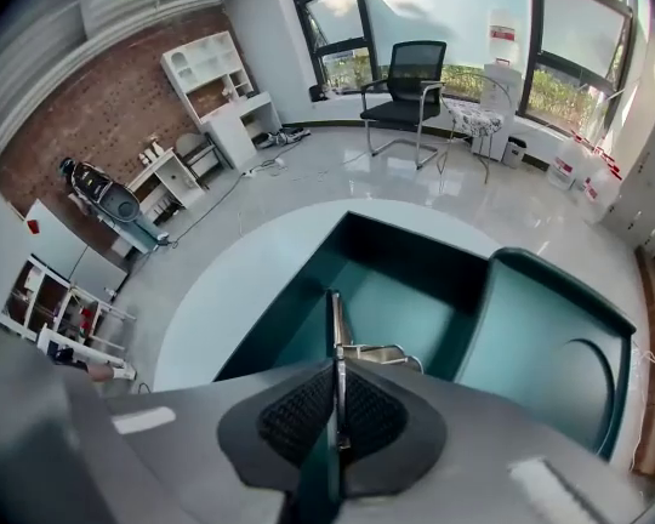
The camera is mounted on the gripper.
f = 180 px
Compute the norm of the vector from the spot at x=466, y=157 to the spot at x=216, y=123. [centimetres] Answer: 286.3 centimetres
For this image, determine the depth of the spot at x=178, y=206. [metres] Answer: 2.235 metres
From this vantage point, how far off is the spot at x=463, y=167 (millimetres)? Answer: 1201 millimetres
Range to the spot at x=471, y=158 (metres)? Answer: 1.255 metres
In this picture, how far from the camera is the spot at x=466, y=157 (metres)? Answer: 1.277 metres
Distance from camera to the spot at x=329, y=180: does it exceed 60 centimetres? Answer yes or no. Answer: yes
